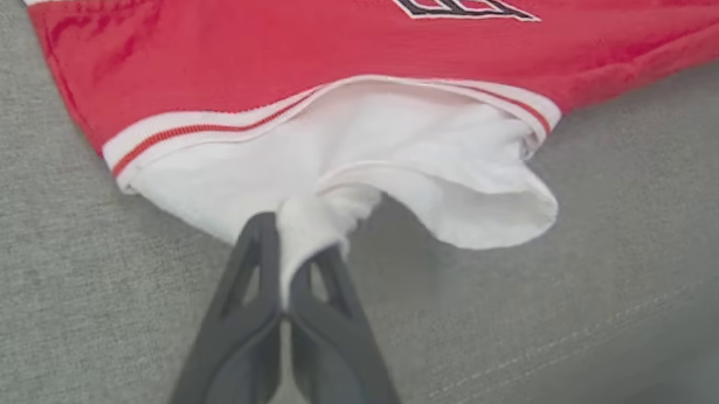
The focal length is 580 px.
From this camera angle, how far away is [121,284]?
17.2 cm

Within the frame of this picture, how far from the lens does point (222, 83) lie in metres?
0.207

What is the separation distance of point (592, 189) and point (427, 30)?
10.3 centimetres

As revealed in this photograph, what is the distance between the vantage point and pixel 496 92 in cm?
19.4

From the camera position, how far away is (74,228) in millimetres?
174

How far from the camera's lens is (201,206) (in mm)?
162

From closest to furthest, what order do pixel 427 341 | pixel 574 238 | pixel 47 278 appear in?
pixel 47 278 < pixel 427 341 < pixel 574 238

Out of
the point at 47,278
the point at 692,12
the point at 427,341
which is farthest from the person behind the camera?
the point at 692,12

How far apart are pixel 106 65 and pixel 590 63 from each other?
0.205m

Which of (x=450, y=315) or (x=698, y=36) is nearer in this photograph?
(x=450, y=315)

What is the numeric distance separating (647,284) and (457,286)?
0.322ft

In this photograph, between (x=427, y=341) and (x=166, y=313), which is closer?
(x=166, y=313)

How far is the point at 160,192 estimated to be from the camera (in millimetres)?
167

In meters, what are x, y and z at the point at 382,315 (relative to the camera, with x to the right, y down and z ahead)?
(0.008, 0.039, 0.201)

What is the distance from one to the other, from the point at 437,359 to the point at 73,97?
6.17 inches

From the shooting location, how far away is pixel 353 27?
9.69 inches

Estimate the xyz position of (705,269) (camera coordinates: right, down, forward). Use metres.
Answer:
(0.160, 0.031, 0.278)

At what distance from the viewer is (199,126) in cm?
18.1

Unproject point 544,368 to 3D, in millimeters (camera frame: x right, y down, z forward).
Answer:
(71, 64, 227)

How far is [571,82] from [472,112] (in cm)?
8.7

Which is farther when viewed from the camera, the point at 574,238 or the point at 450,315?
the point at 574,238

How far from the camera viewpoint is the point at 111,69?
199 millimetres

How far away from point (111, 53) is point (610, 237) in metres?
0.221
